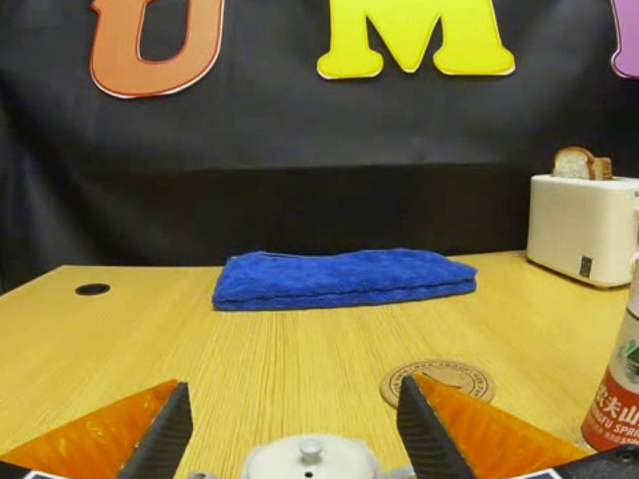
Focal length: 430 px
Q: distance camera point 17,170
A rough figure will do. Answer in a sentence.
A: Point 17,170 sits about 69 cm away.
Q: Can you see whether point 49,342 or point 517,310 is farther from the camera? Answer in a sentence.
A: Point 517,310 is farther.
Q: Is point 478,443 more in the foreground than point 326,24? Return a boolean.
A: True
